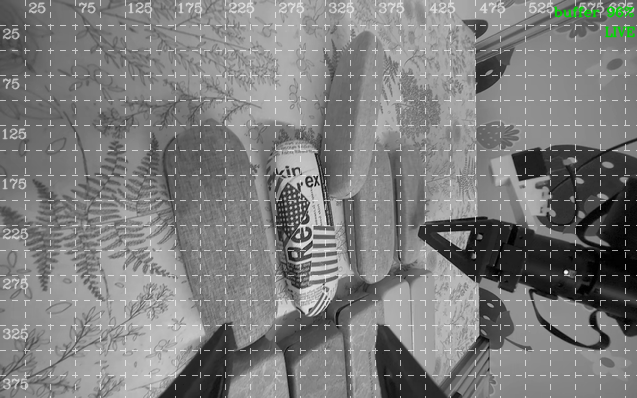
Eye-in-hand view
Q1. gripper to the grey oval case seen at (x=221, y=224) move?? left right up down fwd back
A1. 0.064 m to the left, 0.006 m up and 0.074 m forward

